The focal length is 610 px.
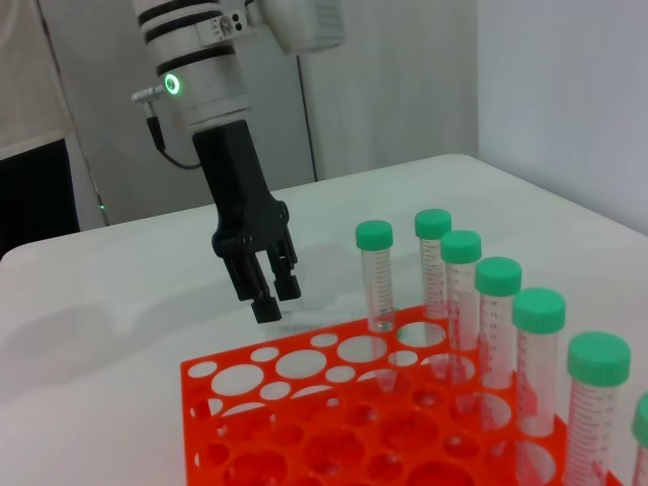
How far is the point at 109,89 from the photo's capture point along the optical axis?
6.358 feet

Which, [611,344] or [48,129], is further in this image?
[48,129]

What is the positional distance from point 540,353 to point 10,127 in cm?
117.5

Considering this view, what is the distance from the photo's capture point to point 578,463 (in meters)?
0.255

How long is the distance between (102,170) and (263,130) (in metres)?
0.545

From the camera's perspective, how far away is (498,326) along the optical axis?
1.005 feet

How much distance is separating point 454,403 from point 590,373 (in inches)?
4.33

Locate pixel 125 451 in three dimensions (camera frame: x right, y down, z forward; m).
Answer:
(-0.129, 0.130, 0.388)

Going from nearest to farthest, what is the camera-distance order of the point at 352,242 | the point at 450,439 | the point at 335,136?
the point at 450,439 → the point at 352,242 → the point at 335,136

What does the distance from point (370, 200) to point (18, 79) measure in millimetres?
810

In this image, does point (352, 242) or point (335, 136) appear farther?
point (335, 136)

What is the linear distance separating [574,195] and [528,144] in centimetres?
9.7

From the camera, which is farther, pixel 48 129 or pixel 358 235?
pixel 48 129

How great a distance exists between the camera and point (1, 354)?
505 millimetres

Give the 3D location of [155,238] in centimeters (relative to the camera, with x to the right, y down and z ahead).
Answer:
(-19.8, -0.7, 69.6)

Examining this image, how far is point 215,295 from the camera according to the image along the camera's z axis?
1.838ft

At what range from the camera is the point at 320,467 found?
1.005 ft

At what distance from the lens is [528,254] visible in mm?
573

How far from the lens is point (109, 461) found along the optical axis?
1.253 feet

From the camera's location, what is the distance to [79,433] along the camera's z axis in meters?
0.407

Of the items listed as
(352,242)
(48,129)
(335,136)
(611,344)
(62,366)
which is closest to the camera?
(611,344)

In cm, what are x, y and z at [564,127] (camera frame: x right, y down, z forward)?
(25.2, -12.7, 66.7)

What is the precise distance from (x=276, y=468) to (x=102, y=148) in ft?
6.205
